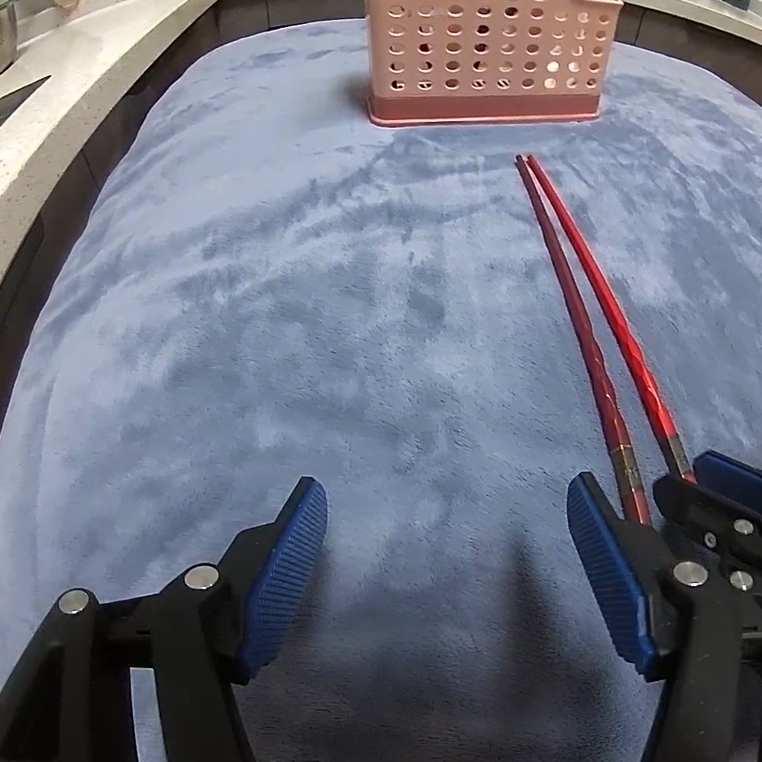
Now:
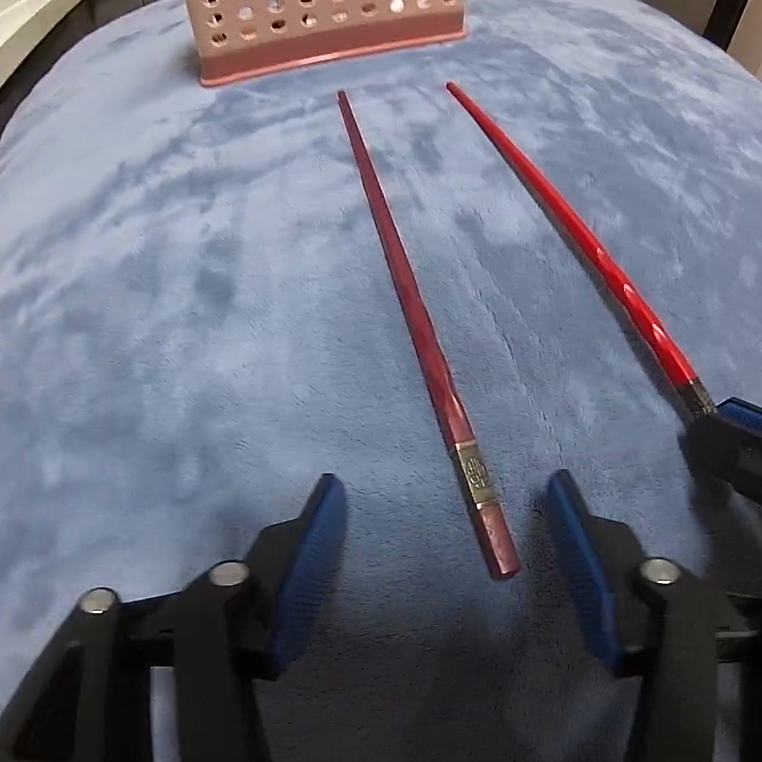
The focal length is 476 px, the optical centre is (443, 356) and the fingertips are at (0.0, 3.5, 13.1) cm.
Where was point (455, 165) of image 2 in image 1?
[606, 237]
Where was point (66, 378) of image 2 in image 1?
[285, 359]
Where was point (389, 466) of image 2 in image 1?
[568, 458]
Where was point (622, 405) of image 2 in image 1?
[721, 435]
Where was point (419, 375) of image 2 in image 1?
[591, 396]
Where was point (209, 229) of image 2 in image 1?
[414, 257]
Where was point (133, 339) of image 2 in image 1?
[354, 337]
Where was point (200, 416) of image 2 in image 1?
[422, 406]
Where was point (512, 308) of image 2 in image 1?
[651, 356]
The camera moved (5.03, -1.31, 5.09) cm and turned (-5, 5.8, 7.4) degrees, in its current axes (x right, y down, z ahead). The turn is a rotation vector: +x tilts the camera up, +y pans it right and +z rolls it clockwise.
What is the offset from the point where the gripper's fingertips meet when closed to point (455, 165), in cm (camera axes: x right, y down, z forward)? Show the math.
In image 1: (606, 237)
Lens distortion: too large to triangulate
Depth by eye ≈ 20.0 cm
Right of the camera ≈ 0.5 cm
Down from the camera ≈ -8.5 cm
From the fingertips = (right, down, depth) − fingertips = (0.5, -8.5, 20.0) − (0.0, 3.5, 13.1) = (0.5, -12.0, 6.9) cm
Between the fingers? no
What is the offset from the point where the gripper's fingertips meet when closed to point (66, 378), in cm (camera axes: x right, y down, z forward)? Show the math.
In image 1: (285, 359)
Lens distortion: too large to triangulate
Depth by eye ≈ 13.2 cm
Right of the camera ≈ -13.7 cm
Down from the camera ≈ 0.8 cm
From the fingertips = (right, down, depth) − fingertips = (-13.7, 0.8, 13.2) − (0.0, 3.5, 13.1) = (-13.7, -2.7, 0.1) cm
Between the fingers? no
